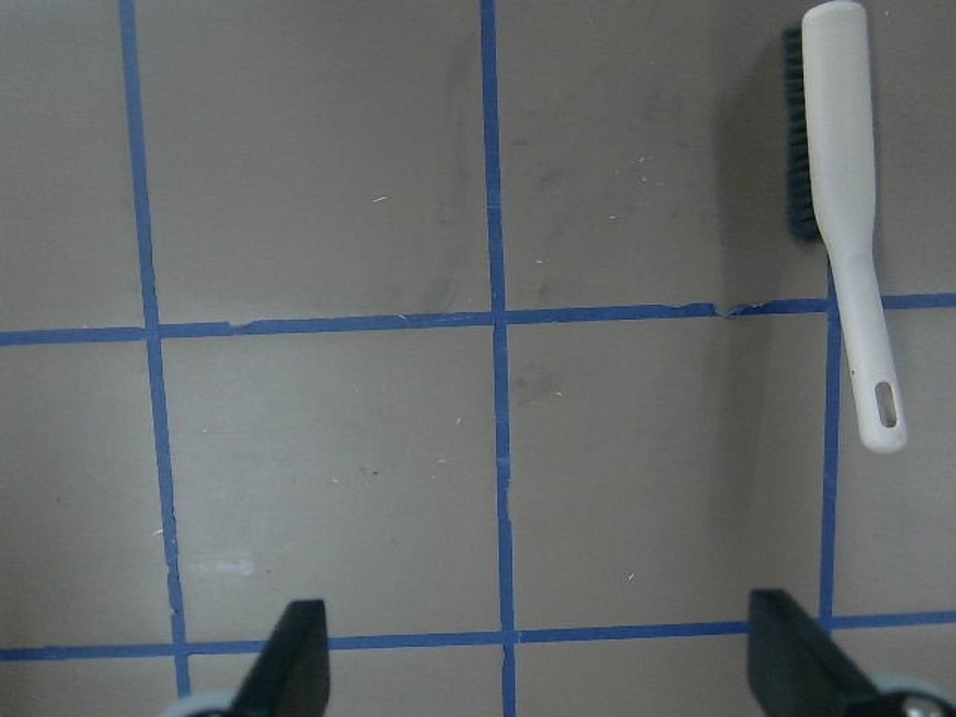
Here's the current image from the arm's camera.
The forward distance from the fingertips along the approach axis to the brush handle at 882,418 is 259 millimetres.
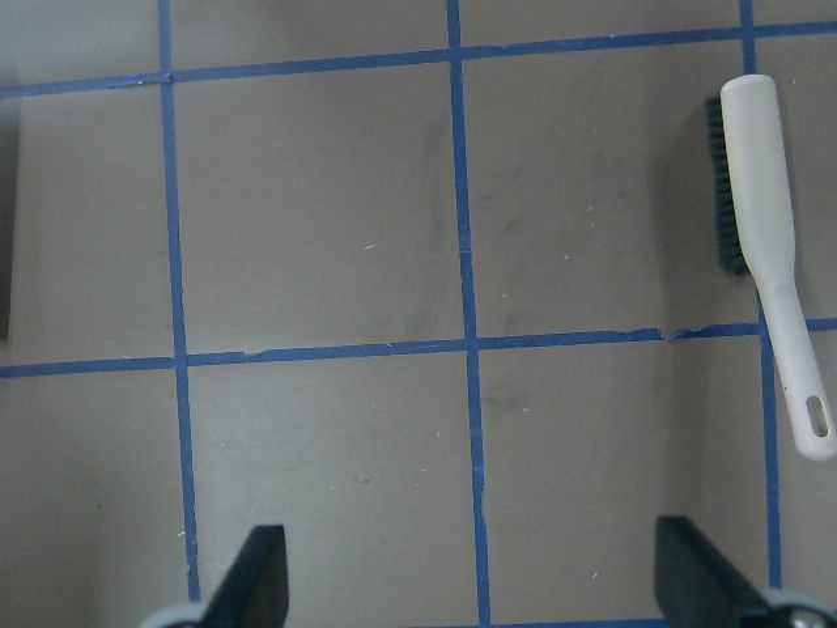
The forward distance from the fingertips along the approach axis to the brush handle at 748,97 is 295 millimetres.
